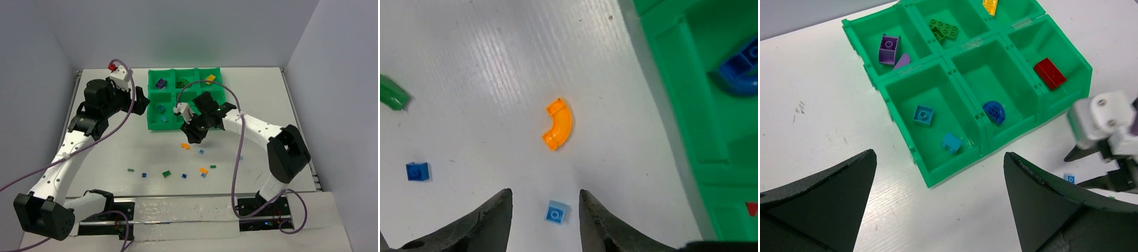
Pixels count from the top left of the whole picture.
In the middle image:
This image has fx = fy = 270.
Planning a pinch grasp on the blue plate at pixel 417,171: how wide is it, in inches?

About 0.8 in across.

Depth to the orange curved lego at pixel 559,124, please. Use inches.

8.7 in from the camera.

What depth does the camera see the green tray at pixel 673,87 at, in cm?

It's 17.8 cm away.

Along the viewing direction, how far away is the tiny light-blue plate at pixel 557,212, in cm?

About 23.6 cm.

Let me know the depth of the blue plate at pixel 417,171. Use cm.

I'd say 24.8 cm.

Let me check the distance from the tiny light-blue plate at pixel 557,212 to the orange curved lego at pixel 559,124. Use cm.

~7.5 cm

